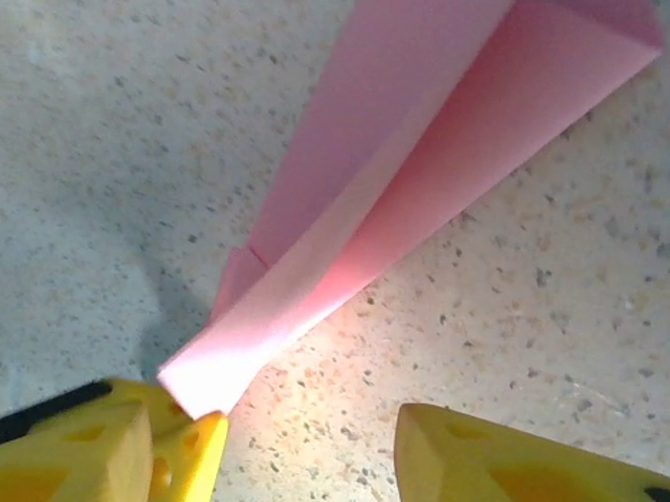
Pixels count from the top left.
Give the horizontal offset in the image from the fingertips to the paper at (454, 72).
Right 0.046 m.
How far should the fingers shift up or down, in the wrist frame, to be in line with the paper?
Up 0.045 m.
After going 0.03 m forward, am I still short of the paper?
Yes.
